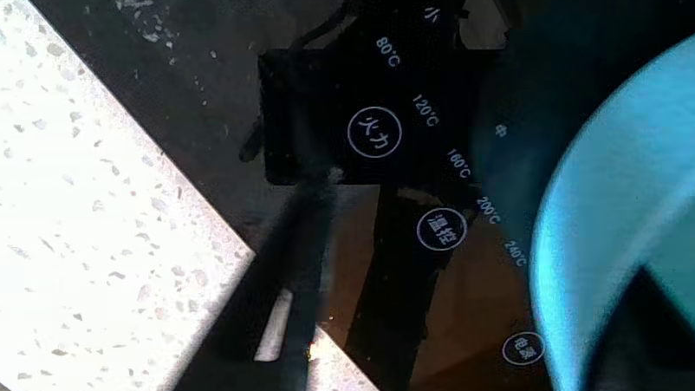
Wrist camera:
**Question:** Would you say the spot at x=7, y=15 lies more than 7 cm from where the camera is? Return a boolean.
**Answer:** True

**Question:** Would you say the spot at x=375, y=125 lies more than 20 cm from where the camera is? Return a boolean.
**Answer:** False

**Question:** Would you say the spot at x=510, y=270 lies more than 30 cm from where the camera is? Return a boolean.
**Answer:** False

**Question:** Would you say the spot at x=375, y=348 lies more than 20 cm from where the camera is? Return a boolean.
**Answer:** False

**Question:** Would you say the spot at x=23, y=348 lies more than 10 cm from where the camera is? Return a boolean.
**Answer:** True

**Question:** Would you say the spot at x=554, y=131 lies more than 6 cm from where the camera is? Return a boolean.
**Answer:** True

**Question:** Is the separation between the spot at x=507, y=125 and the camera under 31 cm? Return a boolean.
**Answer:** True

